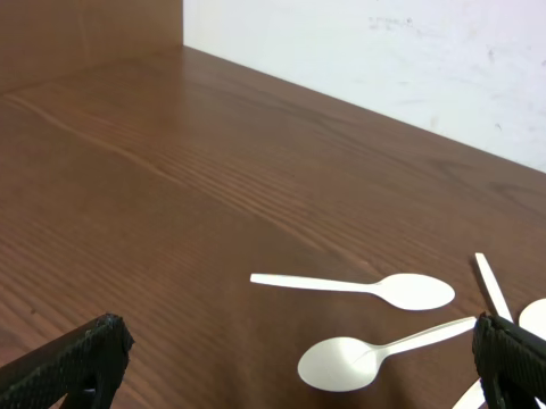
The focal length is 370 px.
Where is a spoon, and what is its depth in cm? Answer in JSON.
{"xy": [414, 291], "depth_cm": 31.1}
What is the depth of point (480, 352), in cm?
9.3
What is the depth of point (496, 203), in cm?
45.7
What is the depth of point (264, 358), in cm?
25.4
